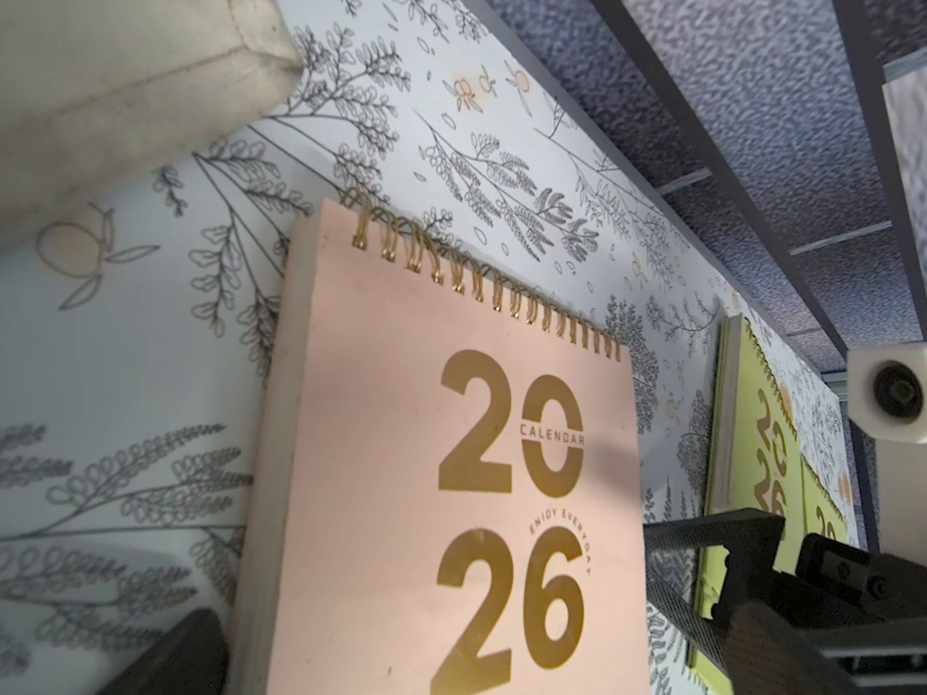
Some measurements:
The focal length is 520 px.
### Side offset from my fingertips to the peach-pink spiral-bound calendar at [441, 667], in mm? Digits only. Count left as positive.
7

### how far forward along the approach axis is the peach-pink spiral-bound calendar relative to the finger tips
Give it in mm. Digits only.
11

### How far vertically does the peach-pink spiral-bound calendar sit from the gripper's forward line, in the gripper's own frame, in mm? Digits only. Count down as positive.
28

